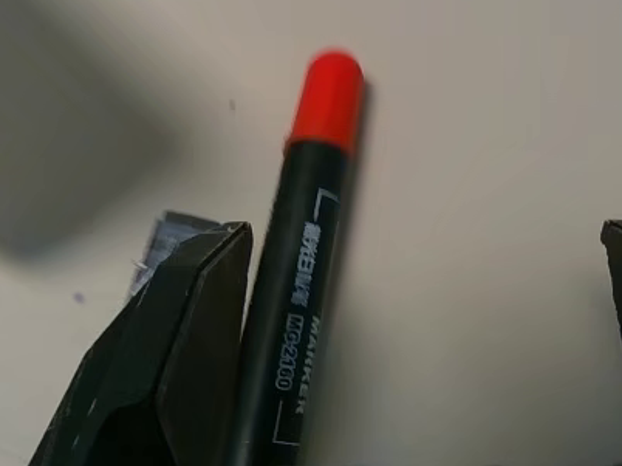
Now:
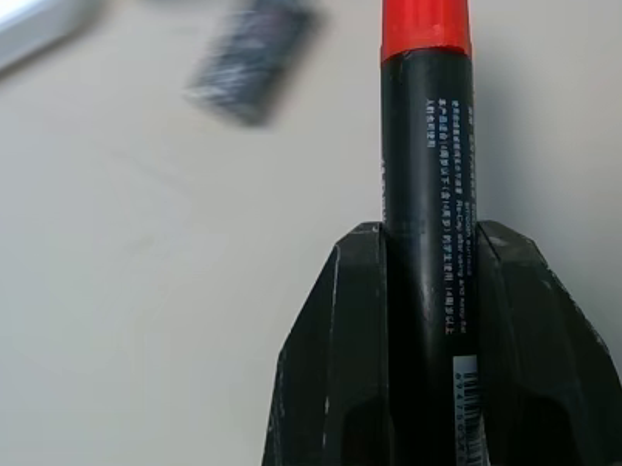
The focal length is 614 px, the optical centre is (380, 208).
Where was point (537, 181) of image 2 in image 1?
[531, 375]
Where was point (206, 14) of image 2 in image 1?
[98, 272]
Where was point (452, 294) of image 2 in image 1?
moved
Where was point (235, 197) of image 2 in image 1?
out of view
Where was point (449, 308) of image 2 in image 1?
moved
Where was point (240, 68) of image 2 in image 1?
hidden
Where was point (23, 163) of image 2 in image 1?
out of view
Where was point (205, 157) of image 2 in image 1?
hidden
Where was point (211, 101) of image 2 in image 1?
hidden
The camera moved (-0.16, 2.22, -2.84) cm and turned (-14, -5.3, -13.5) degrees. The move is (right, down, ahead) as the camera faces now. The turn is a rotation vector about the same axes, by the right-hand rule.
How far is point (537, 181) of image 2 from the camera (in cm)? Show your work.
Same point in image 1: (531, 375)
Lens distortion: small
Without the rotation = (531, 375) rotated by (14, 5.3, 13.5) degrees = (559, 261)
Parallax in y = 261 − 181 = 80 px
Pixels from centre = 261 − 208 = 53 px
Depth = (focal length × move down − pixels from centre × move ahead) ÷ parallax = (614 × 2.22 − 53 × (-2.84)) ÷ 80 = (1363.08 − (-150.52)) ÷ 80 = 1513.6 ÷ 80 = 18.9 cm
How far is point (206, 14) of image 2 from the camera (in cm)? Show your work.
Same point in image 1: (98, 272)
Lens distortion: small
Without the rotation = (98, 272) rotated by (14, 5.3, 13.5) degrees = (170, 63)
Parallax in y = 63 − 14 = 49 px
Pixels from centre = 63 − 208 = -145 px
Depth = (focal length × move down − pixels from centre × move ahead) ÷ parallax = (614 × 2.22 − (-145) × (-2.84)) ÷ 49 = (1363.08 − 411.8) ÷ 49 = 951.28 ÷ 49 = 19.4 cm
